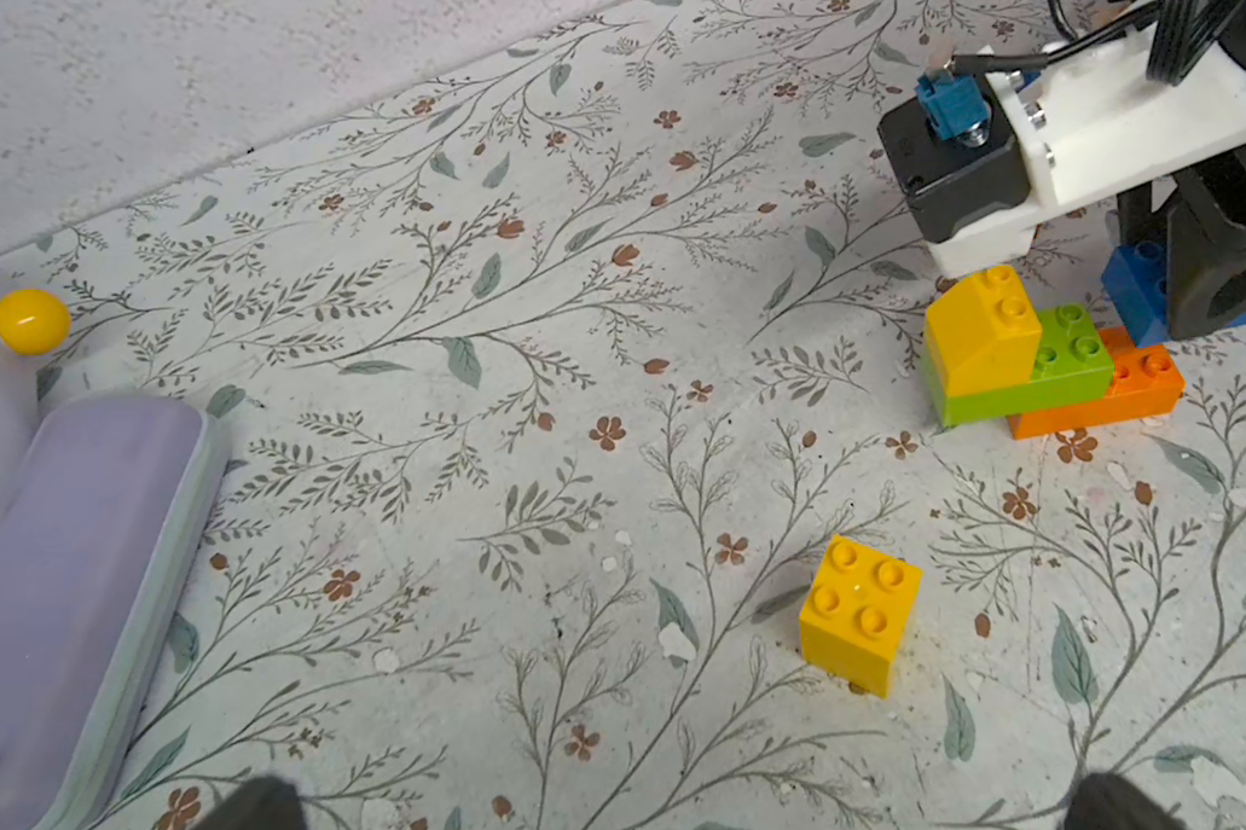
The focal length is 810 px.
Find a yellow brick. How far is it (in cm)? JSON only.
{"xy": [861, 593], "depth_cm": 26.9}
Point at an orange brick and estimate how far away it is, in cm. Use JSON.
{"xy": [1151, 382], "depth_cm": 31.0}
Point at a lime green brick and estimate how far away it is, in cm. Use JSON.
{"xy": [1070, 361], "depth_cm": 29.5}
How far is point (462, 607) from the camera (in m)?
0.326
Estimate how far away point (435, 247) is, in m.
0.452
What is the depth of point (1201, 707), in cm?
26.4
